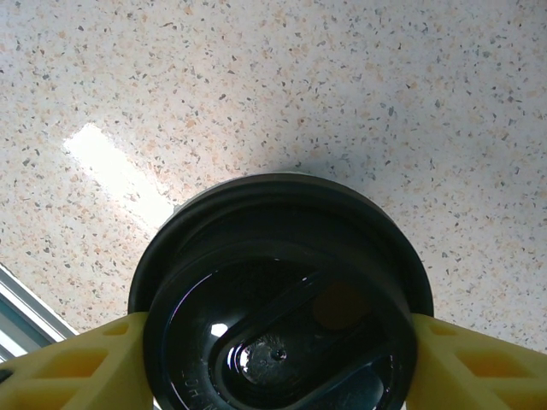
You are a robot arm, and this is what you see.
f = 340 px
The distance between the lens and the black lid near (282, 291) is 7.9 cm.
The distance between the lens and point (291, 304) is 7.8 cm.
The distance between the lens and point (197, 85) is 19.1 cm.
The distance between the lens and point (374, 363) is 7.9 cm.
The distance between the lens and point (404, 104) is 19.0 cm.
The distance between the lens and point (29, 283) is 22.6 cm.
